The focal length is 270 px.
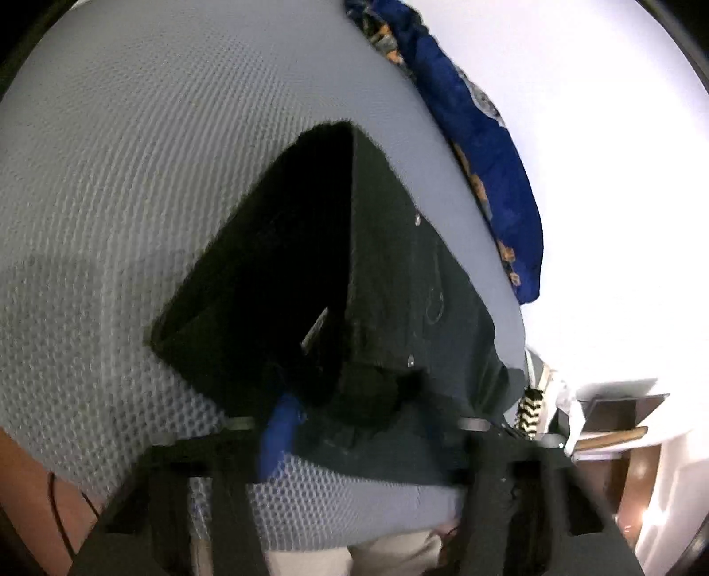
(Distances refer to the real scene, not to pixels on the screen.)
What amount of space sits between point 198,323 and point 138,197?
0.075 meters

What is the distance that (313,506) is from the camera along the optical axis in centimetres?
16.1

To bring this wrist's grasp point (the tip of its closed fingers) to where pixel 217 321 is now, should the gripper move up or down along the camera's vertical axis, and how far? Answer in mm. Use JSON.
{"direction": "up", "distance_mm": 23}

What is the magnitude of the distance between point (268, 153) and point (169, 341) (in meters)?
0.133

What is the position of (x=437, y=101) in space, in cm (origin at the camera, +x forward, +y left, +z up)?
(34.5, -13.3, 32.1)

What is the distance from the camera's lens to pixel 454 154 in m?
0.429

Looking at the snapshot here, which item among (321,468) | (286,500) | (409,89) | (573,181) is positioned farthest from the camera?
(573,181)

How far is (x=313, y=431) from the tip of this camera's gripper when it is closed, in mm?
70

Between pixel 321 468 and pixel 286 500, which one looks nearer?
pixel 286 500

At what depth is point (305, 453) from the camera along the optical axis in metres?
0.164

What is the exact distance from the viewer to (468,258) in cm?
41.0

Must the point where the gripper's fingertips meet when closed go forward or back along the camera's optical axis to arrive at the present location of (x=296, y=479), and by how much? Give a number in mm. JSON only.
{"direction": "forward", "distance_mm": 25}

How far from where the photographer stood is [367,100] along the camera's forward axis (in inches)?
9.78

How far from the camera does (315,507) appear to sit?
0.162 meters

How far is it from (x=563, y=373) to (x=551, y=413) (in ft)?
0.732

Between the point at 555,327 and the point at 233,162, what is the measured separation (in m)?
1.121

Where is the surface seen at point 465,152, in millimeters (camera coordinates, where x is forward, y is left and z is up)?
(395, -189, 251)

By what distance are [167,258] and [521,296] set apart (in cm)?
79.8

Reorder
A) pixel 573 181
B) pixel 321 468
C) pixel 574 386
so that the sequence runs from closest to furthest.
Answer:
pixel 321 468
pixel 573 181
pixel 574 386

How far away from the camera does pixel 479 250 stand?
1.511 feet

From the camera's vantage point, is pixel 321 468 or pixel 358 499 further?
pixel 358 499

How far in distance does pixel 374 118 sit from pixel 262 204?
19.3 centimetres

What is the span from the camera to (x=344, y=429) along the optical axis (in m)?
0.180

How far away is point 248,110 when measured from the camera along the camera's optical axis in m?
0.147

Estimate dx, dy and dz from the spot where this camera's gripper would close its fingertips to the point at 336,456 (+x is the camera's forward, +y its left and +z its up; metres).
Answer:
(0.050, 0.015, -0.083)

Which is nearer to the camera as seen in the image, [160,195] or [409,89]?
[160,195]

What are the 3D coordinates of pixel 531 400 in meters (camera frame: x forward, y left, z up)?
(0.887, -0.712, -0.412)
